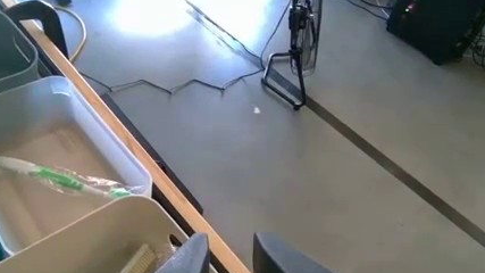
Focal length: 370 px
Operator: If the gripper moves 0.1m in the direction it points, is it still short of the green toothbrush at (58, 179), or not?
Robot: yep
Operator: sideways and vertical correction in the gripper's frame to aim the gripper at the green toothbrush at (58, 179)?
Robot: In the tool frame, pointing the fingers straight at the green toothbrush at (58, 179) calls for a shift of 152mm to the left and 69mm down.
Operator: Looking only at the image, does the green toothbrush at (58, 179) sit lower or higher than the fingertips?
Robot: In the image, the green toothbrush at (58, 179) appears higher than the fingertips.
